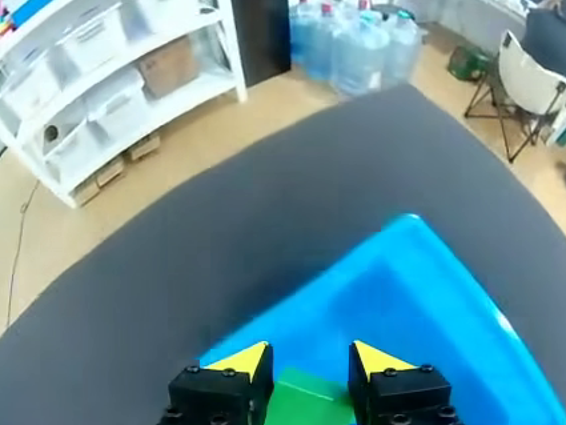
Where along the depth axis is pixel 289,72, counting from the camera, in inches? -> approx. 61.8 in
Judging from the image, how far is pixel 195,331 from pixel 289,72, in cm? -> approx. 165.5 cm
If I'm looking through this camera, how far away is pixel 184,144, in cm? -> approx. 136.1 cm
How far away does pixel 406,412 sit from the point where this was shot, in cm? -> approx. 6.3 cm
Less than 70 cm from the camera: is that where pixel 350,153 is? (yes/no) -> yes
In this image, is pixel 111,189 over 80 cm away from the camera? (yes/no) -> yes
